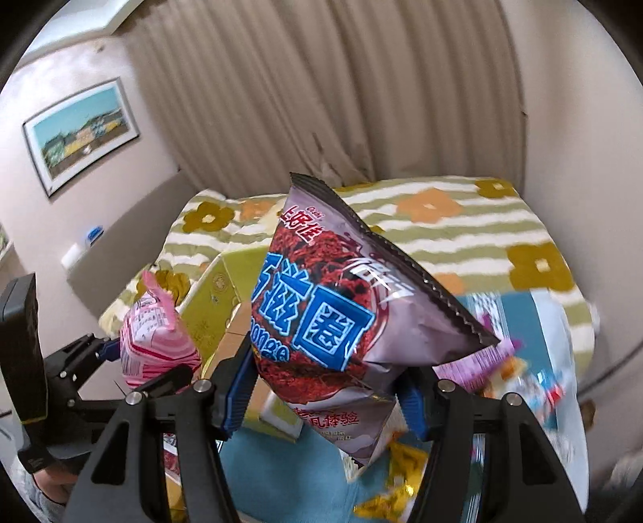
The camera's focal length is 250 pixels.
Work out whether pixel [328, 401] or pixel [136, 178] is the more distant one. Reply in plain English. Between pixel [136, 178] and pixel [328, 401], the one that lies farther from the camera is pixel [136, 178].
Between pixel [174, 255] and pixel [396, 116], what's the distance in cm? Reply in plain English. The vector from pixel [174, 255] to pixel [396, 116] has a length of 136cm.
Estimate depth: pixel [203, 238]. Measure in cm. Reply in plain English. From where the picture was taken, pixel [203, 238] is about 114cm away.
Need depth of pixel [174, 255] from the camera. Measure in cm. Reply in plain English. Measured from the camera, pixel [174, 255] is 109cm away.
